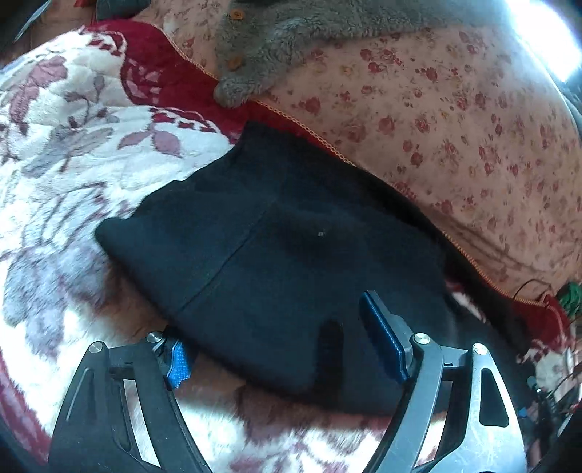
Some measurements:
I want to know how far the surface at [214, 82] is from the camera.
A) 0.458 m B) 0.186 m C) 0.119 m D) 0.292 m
D
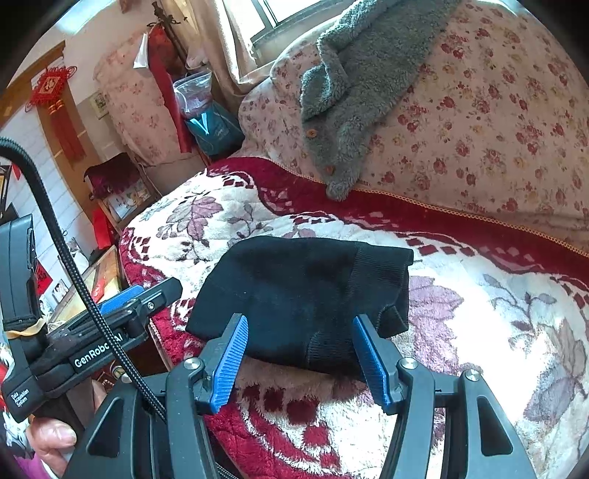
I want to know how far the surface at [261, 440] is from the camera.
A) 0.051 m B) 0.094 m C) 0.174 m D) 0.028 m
C
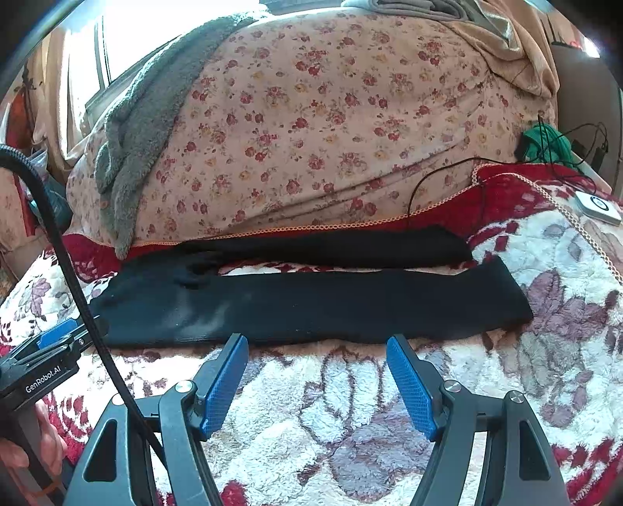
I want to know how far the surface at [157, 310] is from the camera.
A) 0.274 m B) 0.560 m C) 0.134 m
A
